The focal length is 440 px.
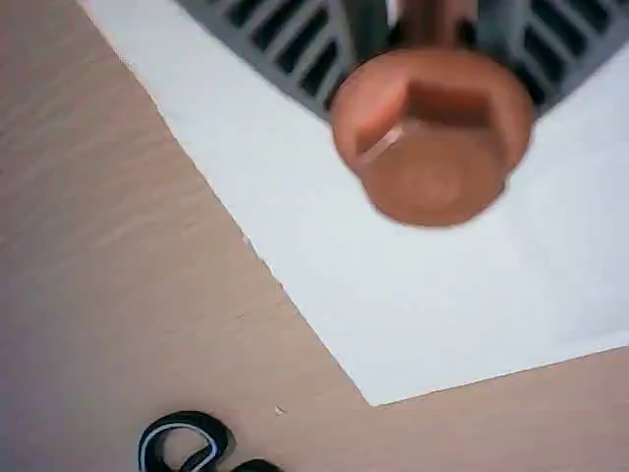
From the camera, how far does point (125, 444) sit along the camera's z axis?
248 millimetres

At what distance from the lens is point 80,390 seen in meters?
0.24

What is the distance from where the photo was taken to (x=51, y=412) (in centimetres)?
24.2

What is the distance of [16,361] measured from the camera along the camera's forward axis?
0.24 metres

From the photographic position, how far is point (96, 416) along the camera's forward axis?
0.25m

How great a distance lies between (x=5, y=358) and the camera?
0.24m

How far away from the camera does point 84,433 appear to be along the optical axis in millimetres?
244

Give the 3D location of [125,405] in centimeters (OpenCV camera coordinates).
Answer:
(-10.5, 9.4, 24.8)

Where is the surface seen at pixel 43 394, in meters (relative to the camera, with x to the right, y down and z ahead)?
(-0.147, 0.086, 0.242)

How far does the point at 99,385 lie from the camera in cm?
24.6
